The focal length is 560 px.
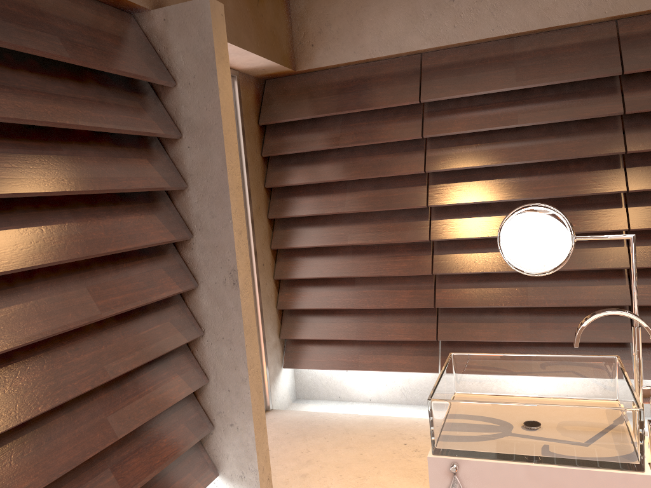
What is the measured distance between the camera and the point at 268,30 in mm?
3034

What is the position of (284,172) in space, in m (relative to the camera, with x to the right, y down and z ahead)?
(-0.25, -0.43, 3.42)

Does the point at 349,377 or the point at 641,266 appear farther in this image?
the point at 349,377

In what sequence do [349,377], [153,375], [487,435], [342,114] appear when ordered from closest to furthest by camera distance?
[487,435] < [153,375] < [342,114] < [349,377]

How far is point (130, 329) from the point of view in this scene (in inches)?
74.0

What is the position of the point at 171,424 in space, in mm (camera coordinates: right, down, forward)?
(-558, 655, 2048)

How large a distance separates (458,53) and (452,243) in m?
1.05

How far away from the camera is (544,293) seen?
2.97 m

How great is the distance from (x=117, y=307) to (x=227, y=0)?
1613mm

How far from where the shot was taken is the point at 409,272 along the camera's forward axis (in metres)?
3.19

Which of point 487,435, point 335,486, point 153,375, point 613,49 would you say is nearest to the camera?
point 487,435

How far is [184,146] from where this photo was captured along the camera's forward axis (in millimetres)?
2119

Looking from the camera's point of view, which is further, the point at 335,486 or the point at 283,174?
the point at 283,174

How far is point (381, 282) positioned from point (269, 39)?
150 centimetres

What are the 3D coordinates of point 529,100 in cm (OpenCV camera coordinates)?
(106, -74, 292)

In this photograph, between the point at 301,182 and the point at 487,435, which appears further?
the point at 301,182

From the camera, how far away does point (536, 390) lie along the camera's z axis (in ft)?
4.74

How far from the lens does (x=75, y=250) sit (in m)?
1.61

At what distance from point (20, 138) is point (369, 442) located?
2112 millimetres

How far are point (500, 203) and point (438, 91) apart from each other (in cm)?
69

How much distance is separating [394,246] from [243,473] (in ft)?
5.17

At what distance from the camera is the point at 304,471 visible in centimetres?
260

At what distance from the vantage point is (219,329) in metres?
2.16
